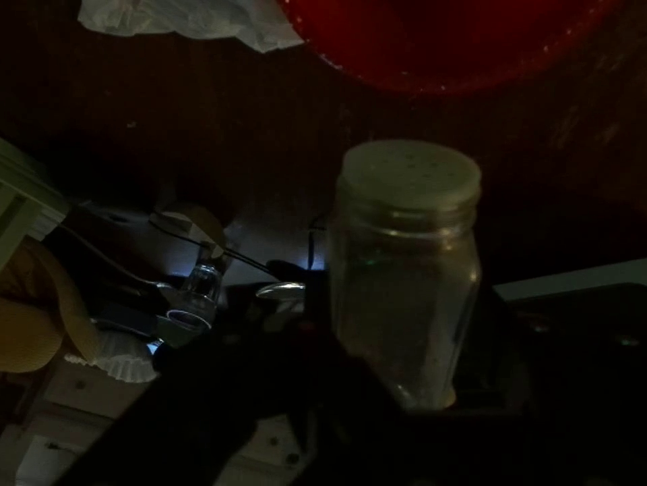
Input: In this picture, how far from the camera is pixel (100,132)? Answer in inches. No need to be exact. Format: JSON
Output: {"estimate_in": 16}
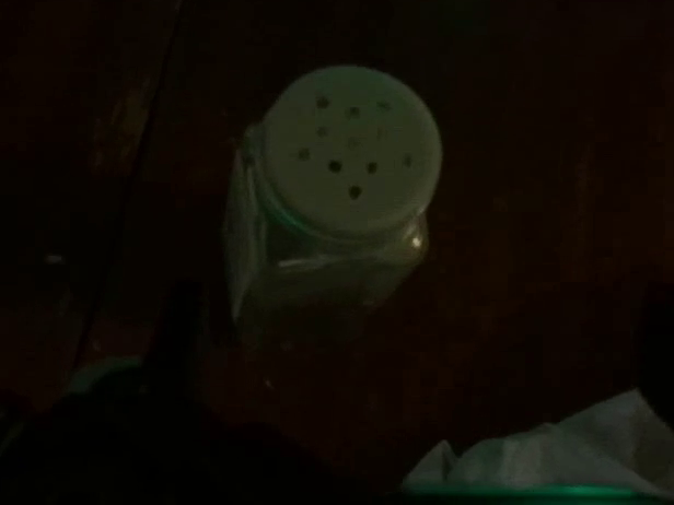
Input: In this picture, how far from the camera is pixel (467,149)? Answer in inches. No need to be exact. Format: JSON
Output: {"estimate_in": 12}
